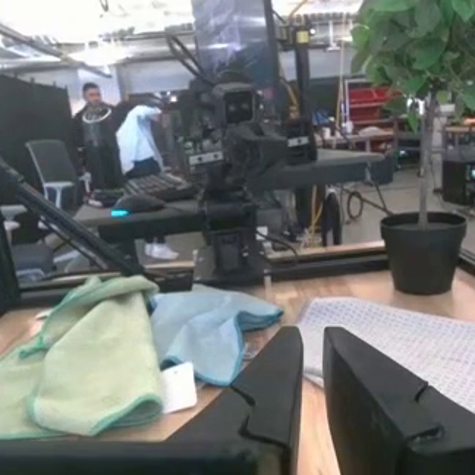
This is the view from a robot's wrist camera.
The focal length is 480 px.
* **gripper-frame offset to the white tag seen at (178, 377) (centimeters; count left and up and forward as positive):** 9.8, -21.4, 30.2
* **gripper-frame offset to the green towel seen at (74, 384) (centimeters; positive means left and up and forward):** 20.7, -22.9, 31.1
